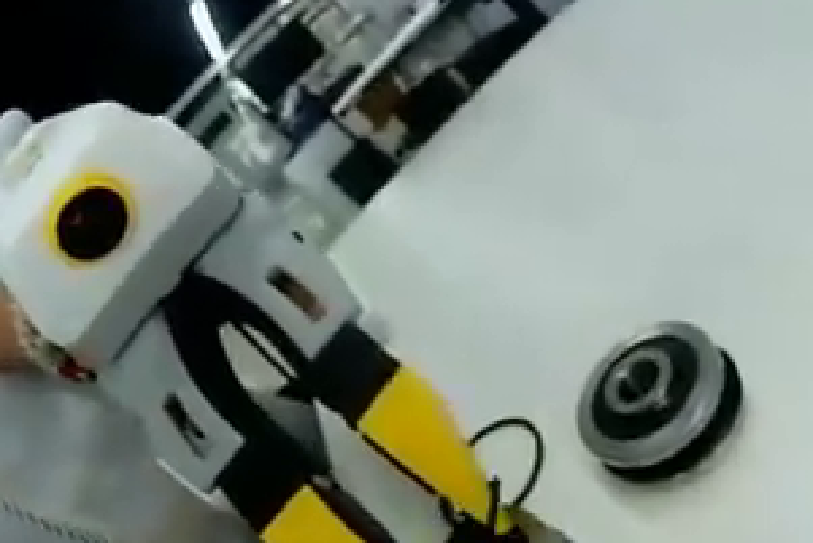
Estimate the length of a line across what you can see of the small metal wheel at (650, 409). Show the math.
Real span ≈ 4.0 cm
Edge pixels: (600, 460), (715, 345)
Span in pixels = √((715 - 600)² + (460 - 345)²) = 163 px
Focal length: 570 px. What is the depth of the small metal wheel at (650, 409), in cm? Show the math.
Distance from the camera = focal length × real span / span in pixels = 570 × 4.0 / 163 = 14.0 cm
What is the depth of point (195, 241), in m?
0.16
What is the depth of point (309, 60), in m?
3.32
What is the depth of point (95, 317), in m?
0.14
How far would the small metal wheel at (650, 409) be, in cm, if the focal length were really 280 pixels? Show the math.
Distance from the camera = focal length × real span / span in pixels = 280 × 4.0 / 163 = 6.9 cm
